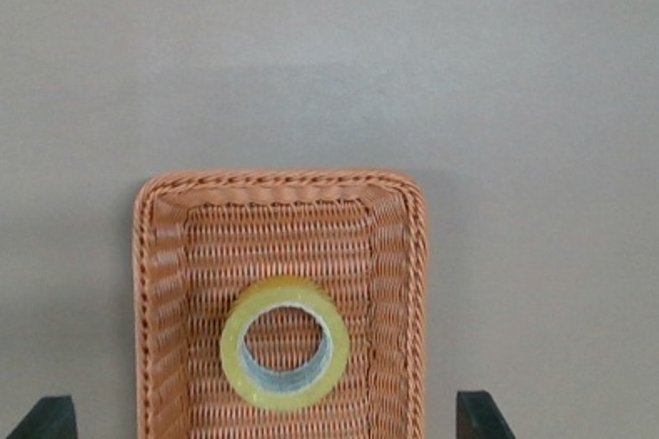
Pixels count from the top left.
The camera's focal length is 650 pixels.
The tape measures 4 inches across.
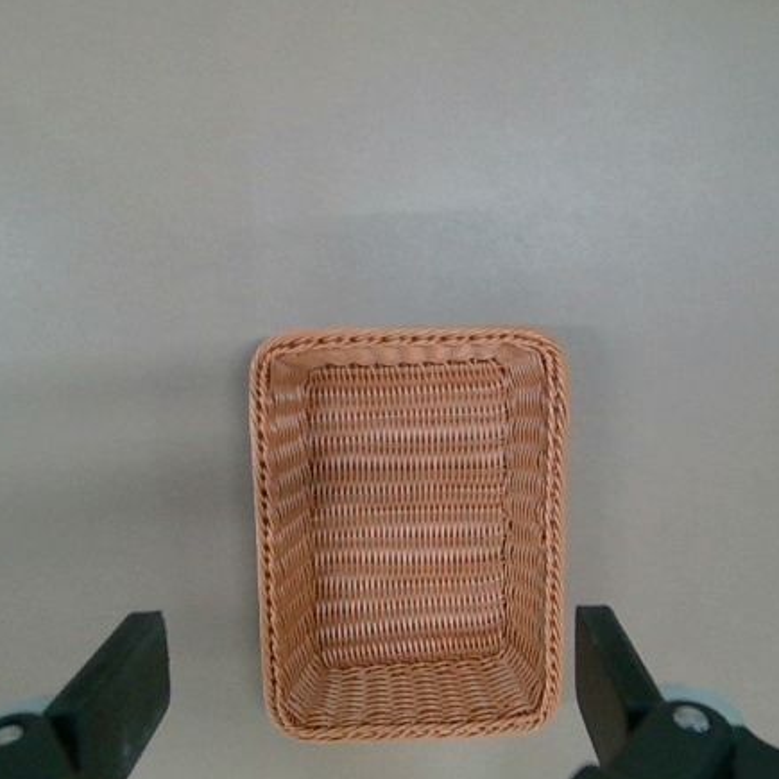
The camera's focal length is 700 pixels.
The basket measures 9 inches across.
